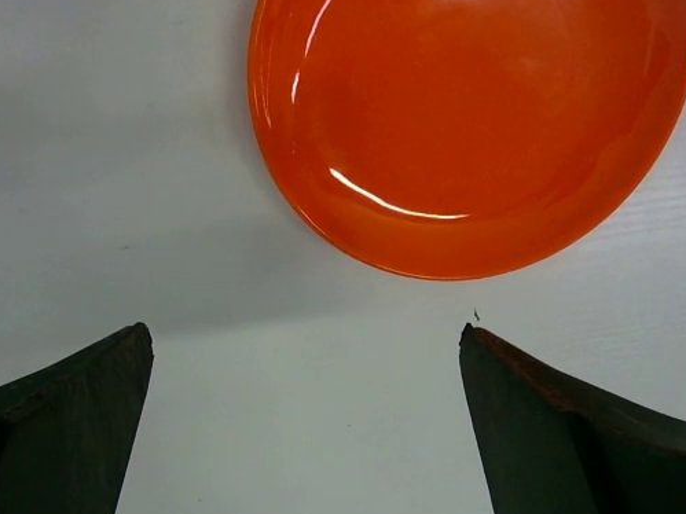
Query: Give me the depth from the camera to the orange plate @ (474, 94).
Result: 20.2 centimeters
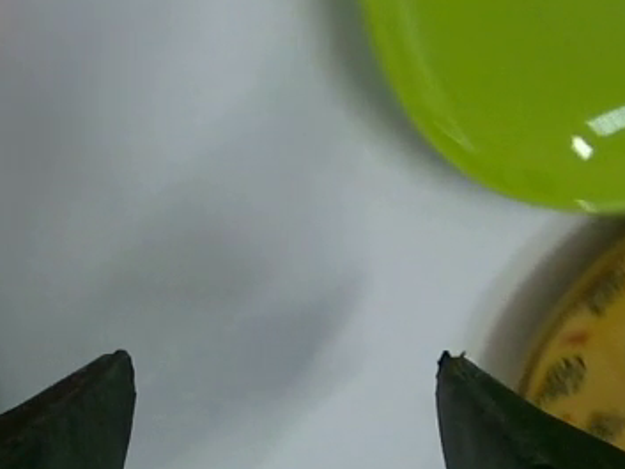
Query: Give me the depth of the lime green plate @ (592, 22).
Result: 15.6 centimeters
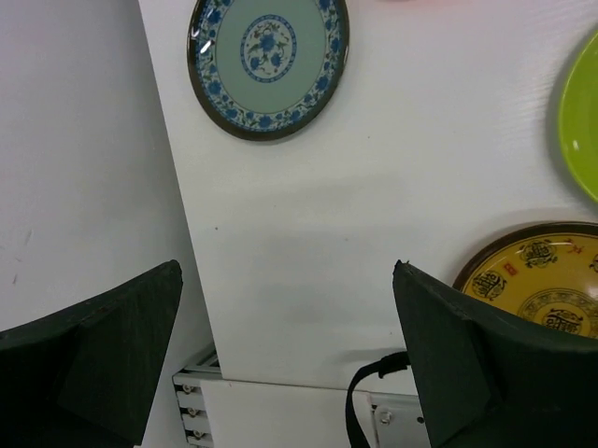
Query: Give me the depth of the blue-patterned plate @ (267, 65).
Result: 31.2 centimeters
